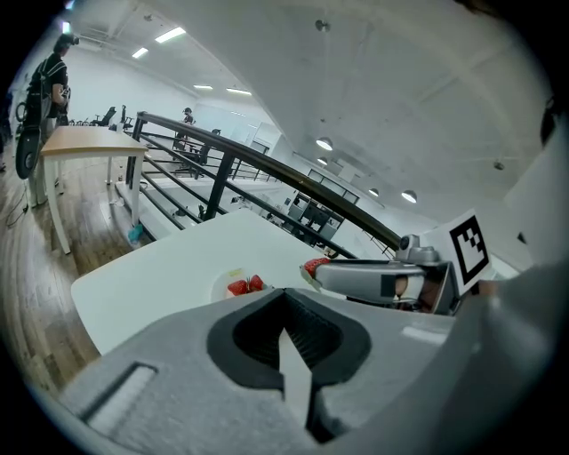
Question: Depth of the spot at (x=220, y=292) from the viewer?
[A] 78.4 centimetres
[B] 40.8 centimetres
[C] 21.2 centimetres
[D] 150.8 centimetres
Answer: [C] 21.2 centimetres

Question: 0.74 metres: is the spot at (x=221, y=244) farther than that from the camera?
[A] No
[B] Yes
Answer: [A] No

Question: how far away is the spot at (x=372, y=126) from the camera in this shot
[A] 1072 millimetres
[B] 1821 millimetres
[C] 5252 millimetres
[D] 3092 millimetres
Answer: [D] 3092 millimetres

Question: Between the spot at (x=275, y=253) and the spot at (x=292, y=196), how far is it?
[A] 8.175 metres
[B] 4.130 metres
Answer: [A] 8.175 metres

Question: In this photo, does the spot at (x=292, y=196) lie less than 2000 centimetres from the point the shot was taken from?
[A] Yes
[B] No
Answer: [A] Yes

